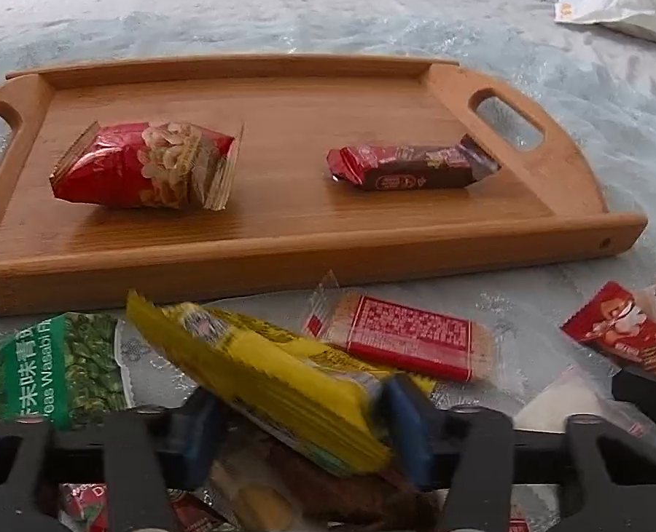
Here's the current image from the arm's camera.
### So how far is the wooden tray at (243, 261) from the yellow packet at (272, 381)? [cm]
~9.5 cm

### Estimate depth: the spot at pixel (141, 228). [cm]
Approximately 24.2 cm.

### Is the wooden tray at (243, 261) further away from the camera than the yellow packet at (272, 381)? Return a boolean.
true

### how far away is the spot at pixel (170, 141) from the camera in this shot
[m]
Approximately 0.238 m.

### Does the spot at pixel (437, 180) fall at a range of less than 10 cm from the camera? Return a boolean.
false

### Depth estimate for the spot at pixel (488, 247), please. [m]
It's 0.240 m away.

